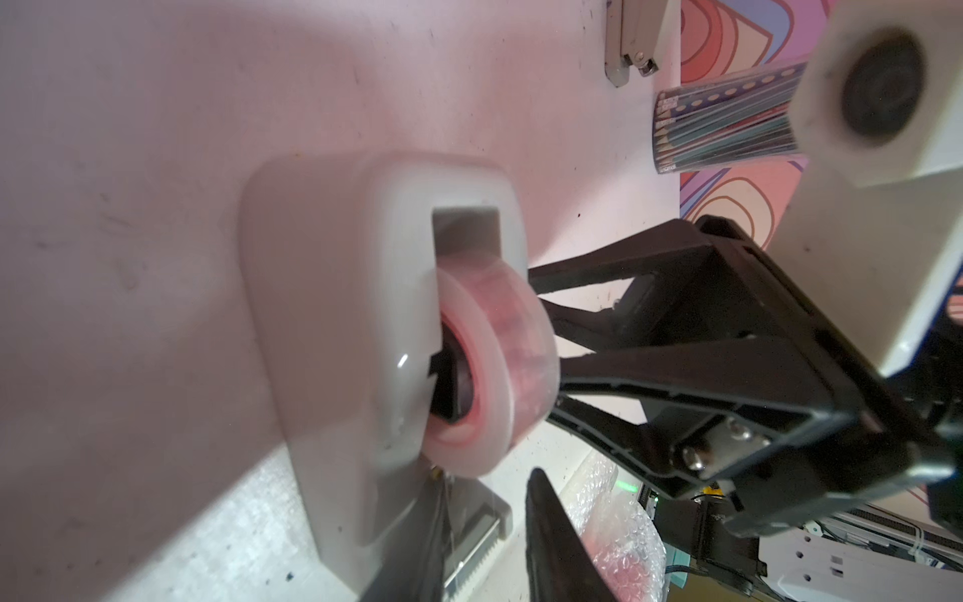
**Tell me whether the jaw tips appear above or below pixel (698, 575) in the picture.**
Above

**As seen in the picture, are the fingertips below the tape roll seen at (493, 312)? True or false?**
True

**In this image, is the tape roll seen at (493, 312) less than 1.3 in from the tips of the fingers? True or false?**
False

